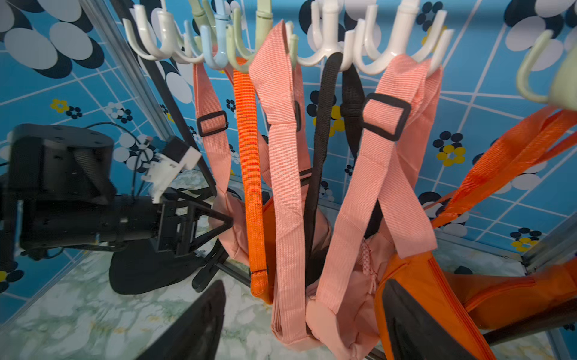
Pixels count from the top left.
Prompt: Would the salmon-pink woven strap near (269,70) be too far away for the gripper fingertips to reach if they can move at most 10 cm in a straight line? Reply YES or NO.
Response: YES

Prompt: To get the salmon-pink woven strap near (269,70) onto the orange strap near (520,149), is the required image direction down or up?
Response: down

Prompt: In the image, does the gripper appear to the left of the orange strap near (520,149)? Reply YES or NO.
Response: YES

